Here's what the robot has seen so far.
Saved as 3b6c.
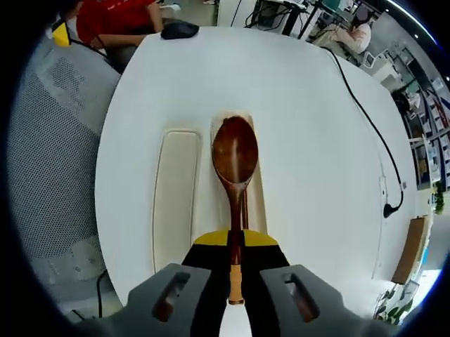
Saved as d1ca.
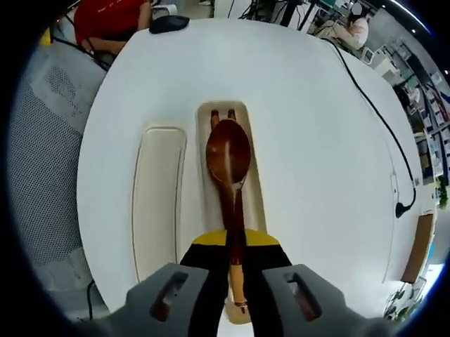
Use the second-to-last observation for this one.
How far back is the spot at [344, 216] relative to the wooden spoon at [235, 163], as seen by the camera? Around 6.2 cm, I think.
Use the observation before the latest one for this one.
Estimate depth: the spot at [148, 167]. That's 17.4 cm.
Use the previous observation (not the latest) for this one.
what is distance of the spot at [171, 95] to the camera 20.3 cm from the camera.
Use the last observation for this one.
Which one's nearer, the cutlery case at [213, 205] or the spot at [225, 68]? Pretty sure it's the cutlery case at [213, 205].
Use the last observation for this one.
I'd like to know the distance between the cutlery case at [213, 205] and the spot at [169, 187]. Roughly 4.8 cm in a straight line.
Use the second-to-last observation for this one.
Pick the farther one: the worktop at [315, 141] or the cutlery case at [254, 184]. The worktop lies farther out.
